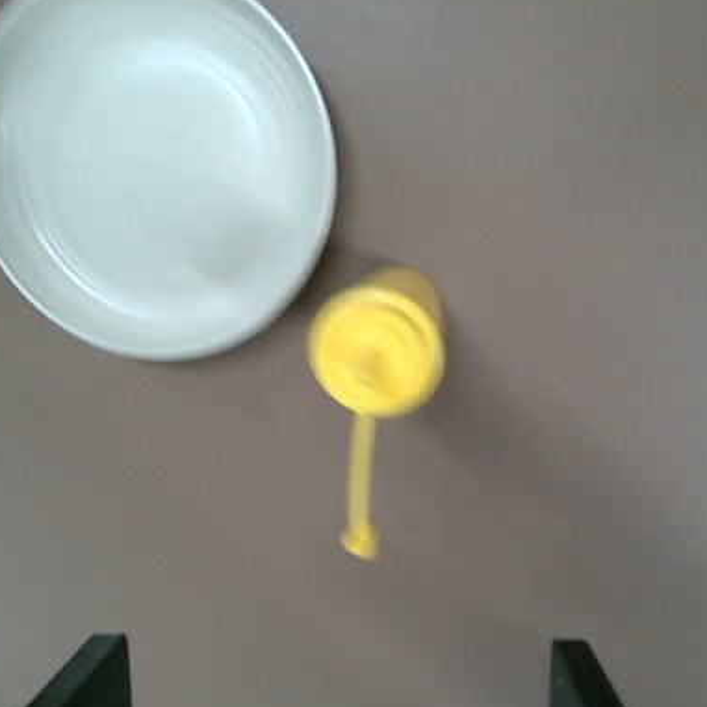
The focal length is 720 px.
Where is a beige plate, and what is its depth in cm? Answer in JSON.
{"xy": [149, 151], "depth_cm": 38.5}
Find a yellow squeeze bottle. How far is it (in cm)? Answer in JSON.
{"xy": [377, 340], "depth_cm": 25.0}
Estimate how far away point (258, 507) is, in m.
0.438
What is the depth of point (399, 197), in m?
0.387
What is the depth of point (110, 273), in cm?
40.1
